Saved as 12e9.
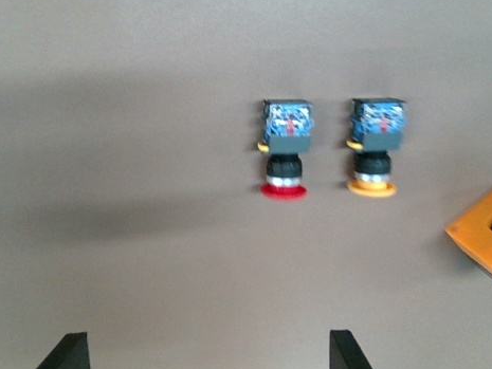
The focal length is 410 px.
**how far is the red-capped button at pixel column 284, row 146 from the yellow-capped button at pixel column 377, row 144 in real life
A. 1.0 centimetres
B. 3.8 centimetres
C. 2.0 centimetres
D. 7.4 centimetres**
D. 7.4 centimetres

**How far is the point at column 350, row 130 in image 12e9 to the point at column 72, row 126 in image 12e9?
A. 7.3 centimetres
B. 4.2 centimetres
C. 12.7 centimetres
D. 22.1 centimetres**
D. 22.1 centimetres

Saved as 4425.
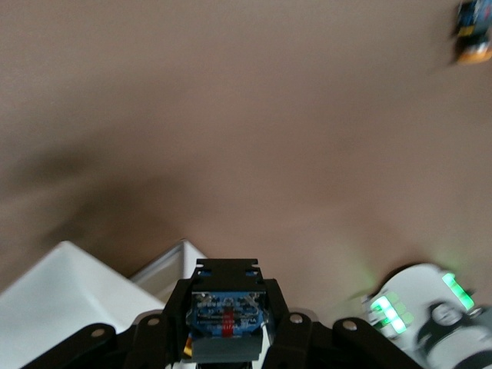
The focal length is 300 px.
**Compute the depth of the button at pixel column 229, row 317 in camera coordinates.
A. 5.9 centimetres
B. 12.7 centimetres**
B. 12.7 centimetres

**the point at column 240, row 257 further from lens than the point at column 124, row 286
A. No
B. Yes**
B. Yes

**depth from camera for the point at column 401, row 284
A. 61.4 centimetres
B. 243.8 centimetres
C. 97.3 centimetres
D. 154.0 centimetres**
A. 61.4 centimetres

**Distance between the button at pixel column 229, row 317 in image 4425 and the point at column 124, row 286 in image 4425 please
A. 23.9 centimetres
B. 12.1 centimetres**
A. 23.9 centimetres

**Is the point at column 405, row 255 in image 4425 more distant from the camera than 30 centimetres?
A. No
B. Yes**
B. Yes

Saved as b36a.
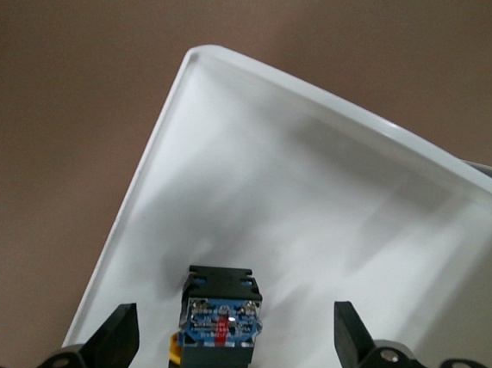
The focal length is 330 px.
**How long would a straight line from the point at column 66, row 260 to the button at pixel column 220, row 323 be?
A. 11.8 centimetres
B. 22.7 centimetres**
B. 22.7 centimetres

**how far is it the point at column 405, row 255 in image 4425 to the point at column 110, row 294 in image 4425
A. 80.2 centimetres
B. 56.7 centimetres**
B. 56.7 centimetres

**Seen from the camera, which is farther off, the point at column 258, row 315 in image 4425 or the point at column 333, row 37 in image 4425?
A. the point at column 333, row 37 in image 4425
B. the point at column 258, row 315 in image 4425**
A. the point at column 333, row 37 in image 4425

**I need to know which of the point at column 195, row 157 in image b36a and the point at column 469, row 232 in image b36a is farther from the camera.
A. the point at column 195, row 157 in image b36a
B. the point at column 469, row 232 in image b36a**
B. the point at column 469, row 232 in image b36a

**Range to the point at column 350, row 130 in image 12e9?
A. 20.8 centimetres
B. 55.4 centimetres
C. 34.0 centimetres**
C. 34.0 centimetres

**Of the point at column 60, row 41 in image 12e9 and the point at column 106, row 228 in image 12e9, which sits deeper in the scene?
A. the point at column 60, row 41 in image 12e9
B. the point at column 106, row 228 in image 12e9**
B. the point at column 106, row 228 in image 12e9

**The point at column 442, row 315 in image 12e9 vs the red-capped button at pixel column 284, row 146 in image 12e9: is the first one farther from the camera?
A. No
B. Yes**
B. Yes

